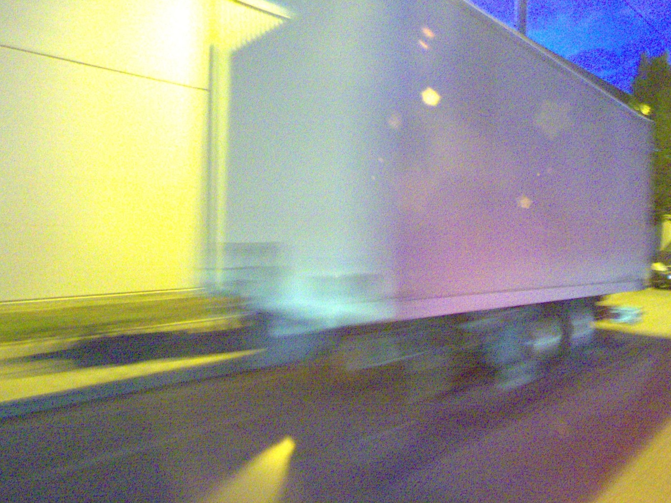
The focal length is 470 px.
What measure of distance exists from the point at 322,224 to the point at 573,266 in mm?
3275

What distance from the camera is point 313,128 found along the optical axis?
364cm

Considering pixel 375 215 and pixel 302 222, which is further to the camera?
pixel 302 222

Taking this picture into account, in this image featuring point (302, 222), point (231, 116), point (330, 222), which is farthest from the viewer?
point (231, 116)

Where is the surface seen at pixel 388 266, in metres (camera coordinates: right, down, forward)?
(0.37, 0.10, 3.27)

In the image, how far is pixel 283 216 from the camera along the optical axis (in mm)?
3924

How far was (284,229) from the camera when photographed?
3.91 m

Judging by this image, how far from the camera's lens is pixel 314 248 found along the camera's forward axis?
3.62m

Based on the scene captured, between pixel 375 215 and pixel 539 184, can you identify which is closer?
pixel 375 215

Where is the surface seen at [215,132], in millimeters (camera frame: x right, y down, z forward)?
(-1250, -1194, 4890)

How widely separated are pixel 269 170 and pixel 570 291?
355 centimetres

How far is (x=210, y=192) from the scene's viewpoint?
4.97 m

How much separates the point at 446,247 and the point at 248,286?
1652mm

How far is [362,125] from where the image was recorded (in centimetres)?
323

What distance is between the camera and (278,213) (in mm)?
3983

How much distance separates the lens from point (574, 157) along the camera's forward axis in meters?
5.25

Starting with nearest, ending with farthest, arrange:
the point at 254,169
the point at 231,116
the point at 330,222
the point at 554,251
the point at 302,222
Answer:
the point at 330,222 < the point at 302,222 < the point at 254,169 < the point at 231,116 < the point at 554,251

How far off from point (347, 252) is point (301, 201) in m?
0.67

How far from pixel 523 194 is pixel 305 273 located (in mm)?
2332

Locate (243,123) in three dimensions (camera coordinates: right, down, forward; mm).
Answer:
(-876, -1168, 4452)

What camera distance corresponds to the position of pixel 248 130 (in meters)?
4.38

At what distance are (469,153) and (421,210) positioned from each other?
81 centimetres
